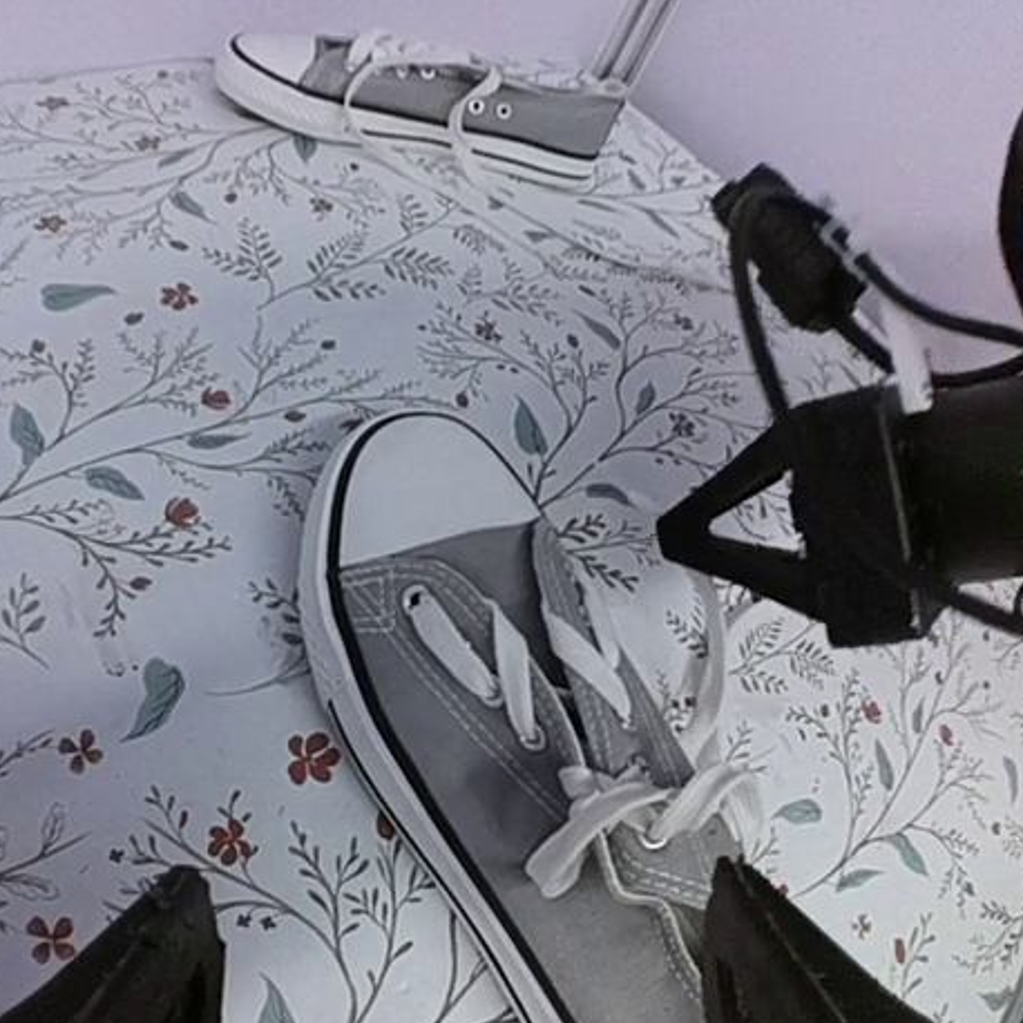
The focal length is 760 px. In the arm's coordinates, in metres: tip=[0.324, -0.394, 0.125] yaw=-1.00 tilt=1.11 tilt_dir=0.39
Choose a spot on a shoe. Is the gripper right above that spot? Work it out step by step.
Shoe: at (374, 88)
Spot straight below the gripper: (312, 955)
Offset right in the image ≈ -0.029 m, after correcting for the viewing angle (in raw pixels, the point is right of the landing spot)
Offset up in the image ≈ 0.416 m
Image right, in the arm's axes = (cos(yaw), sin(yaw)) = (cos(-1.00), sin(-1.00)) = (0.540, -0.841)
Image up, in the arm's axes = (-sin(yaw), cos(yaw)) = (0.841, 0.540)
Move = offset right × image right + offset up × image up = -0.029 × (0.540, -0.841) + 0.416 × (0.841, 0.540) = (0.334, 0.249) m
Target = tip + move = (0.324, -0.394) + (0.334, 0.249) = (0.658, -0.145) m
Length of the move = √(0.334² + 0.249²) = 0.417 m
Lined up (within 0.02 m)? 0.417 ≥ 0.02, so no
